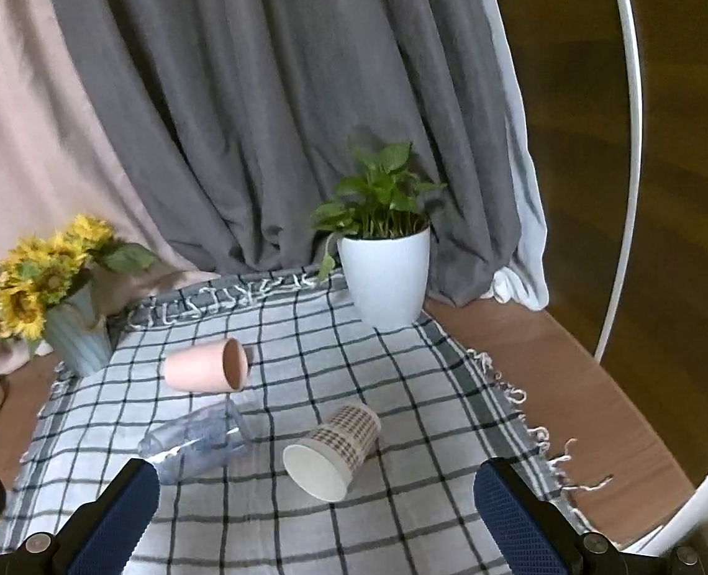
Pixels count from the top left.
Query: At which pixel can you see a blue vase, and how far away, in centimetres? Answer skip if you can't see it.
Result: column 64, row 309, 48.7 cm
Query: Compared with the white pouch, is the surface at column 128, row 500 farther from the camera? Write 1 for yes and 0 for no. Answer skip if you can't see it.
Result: skip
